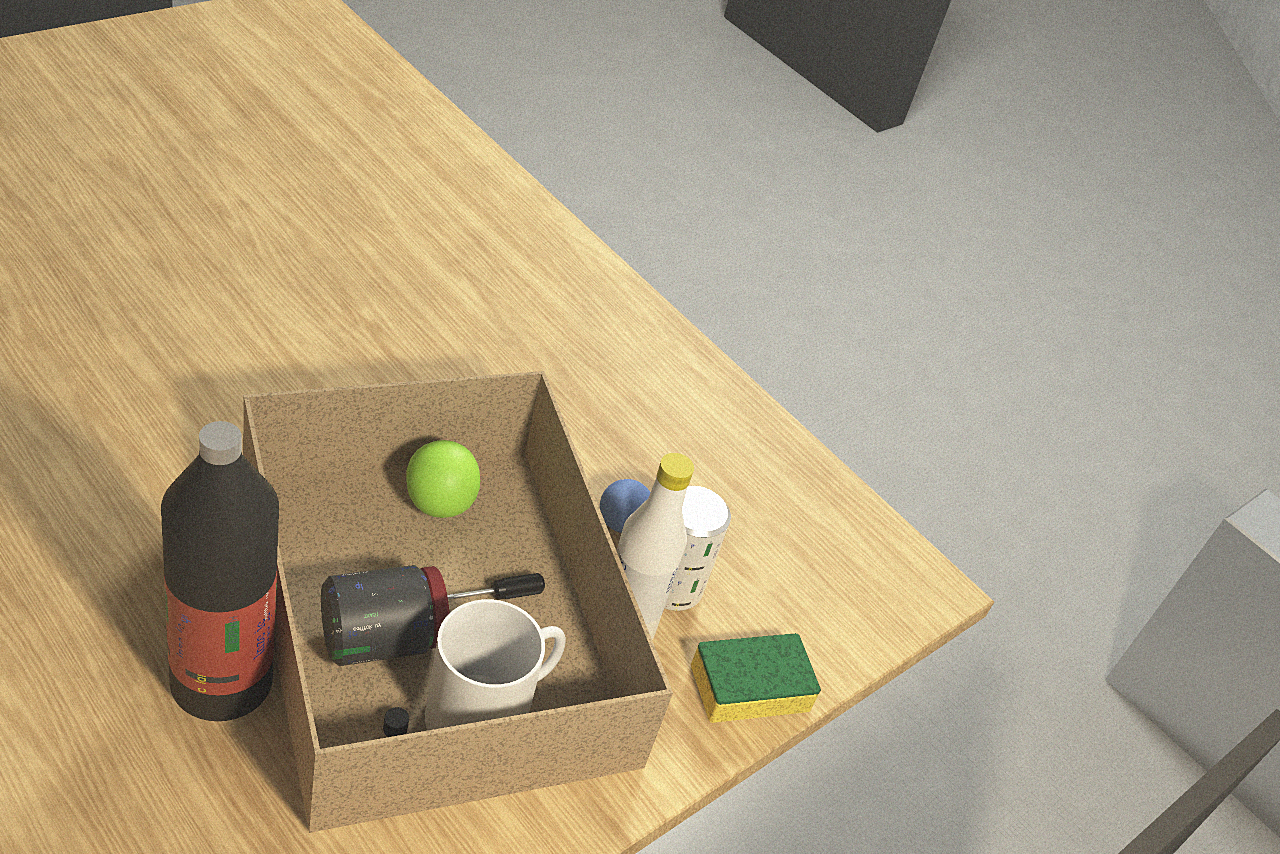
Q1. Could you tell me the width of the bottle located at <657, 539>?
[A] 0.06 m [B] 0.03 m
A1. A

Q2. What's the range from the camera to the jar?
[A] 1.24 m [B] 2.28 m [C] 0.36 m [D] 0.67 m
A2. A

Q3. Work out how long the sponge is.
[A] 0.07 m [B] 0.03 m [C] 0.05 m [D] 0.11 m
A3. D

Q4. Can you estimate how wide the sponge actually is?
[A] 0.08 m [B] 0.04 m
A4. A

Q5. How wide do my fingers need to spread to hold the jar?
[A] 0.11 m [B] 0.08 m [C] 0.16 m [D] 0.05 m
A5. A

